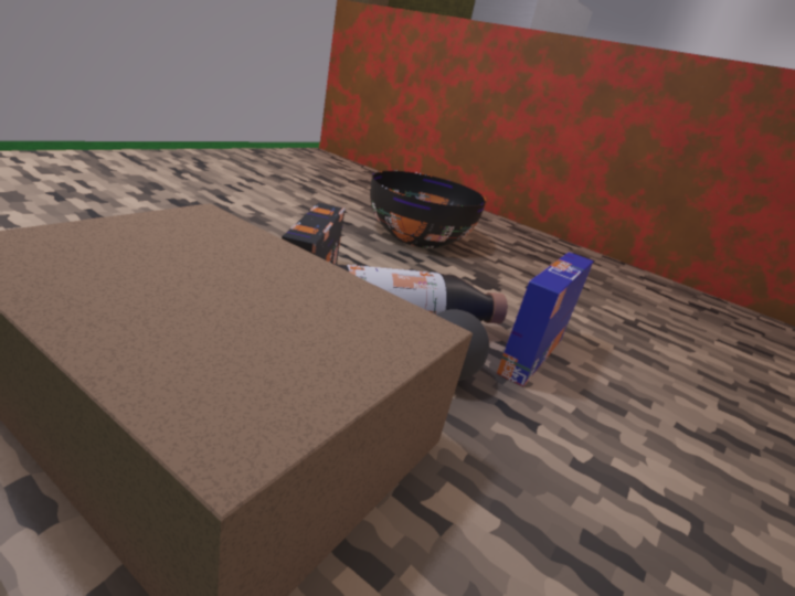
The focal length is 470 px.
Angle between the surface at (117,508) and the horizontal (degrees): 90
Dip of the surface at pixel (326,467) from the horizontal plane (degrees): 90
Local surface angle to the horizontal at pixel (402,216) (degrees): 75
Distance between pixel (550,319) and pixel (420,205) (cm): 26.8
